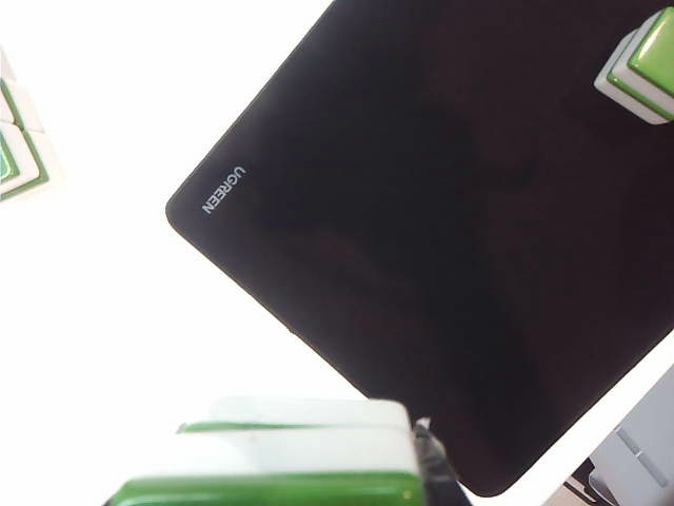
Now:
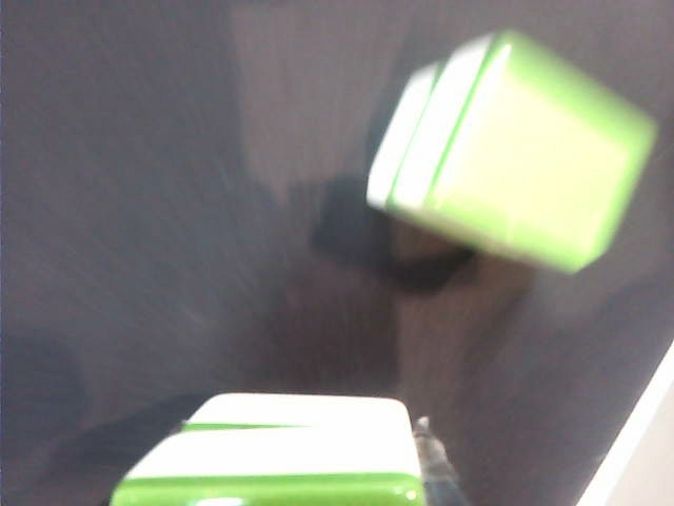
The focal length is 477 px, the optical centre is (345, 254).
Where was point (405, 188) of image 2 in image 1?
[615, 70]
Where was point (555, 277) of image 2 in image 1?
out of view
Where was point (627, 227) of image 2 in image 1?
out of view
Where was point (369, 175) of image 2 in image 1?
[595, 79]
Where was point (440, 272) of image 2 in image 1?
[625, 137]
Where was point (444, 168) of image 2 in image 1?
[635, 56]
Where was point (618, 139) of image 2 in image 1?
out of view
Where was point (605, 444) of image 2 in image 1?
out of view
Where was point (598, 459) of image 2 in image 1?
out of view
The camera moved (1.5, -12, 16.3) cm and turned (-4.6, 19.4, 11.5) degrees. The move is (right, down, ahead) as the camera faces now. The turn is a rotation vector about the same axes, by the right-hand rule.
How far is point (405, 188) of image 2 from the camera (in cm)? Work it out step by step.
Same point in image 1: (615, 70)
Lens distortion: small
With the camera's turn undone = (615, 70) rotated by (4.6, -19.4, -11.5) degrees = (396, 15)
Disparity in y = 15 - 188 = -173 px
Pixels from centre = 15 - 254 = -239 px
Depth = (focal length * move down - pixels from centre * move ahead) / disparity = (477 * (-12) - (-239) * 16.3) / (-173) = (-5724 - (-3895.7)) / (-173) = -1828.3 / (-173) = 10.6 cm
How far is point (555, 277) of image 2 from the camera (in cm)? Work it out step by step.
Same point in image 1: out of view, so can't triangulate
Depth ~ 16.2 cm
